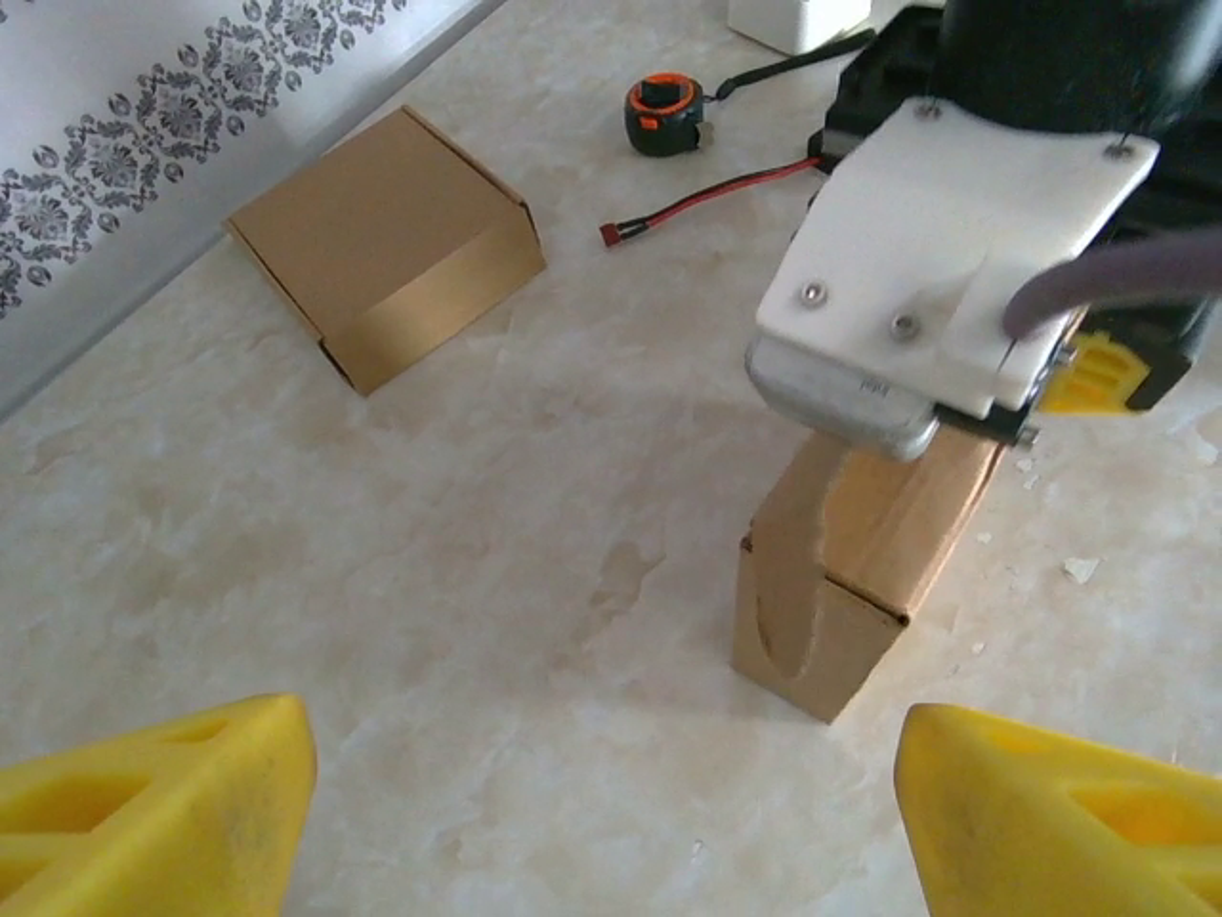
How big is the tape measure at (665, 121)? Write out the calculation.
True span ≈ 5.8 cm
Endpoints: (660, 73), (670, 154)
Span in pixels = √((670 - 660)² + (154 - 73)²) = 82 px
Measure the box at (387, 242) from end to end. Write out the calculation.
True span ≈ 14.9 cm
Endpoints: (295, 311), (486, 170)
Span in pixels = √((486 - 295)² + (311 - 170)²) = 237 px
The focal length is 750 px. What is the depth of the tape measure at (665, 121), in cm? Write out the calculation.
Distance = focal length × true span / span in pixels = 750 × 5.8 / 82 = 53.0 cm
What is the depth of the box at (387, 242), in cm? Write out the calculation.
Distance = focal length × true span / span in pixels = 750 × 14.9 / 237 = 47.2 cm
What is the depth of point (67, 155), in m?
0.501
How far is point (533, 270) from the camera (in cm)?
49.5
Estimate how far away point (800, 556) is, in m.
0.212
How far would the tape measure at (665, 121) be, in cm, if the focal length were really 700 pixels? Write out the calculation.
Distance = focal length × true span / span in pixels = 700 × 5.8 / 82 = 49.5 cm
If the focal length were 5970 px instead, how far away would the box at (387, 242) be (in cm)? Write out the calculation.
Distance = focal length × true span / span in pixels = 5970 × 14.9 / 237 = 375.3 cm
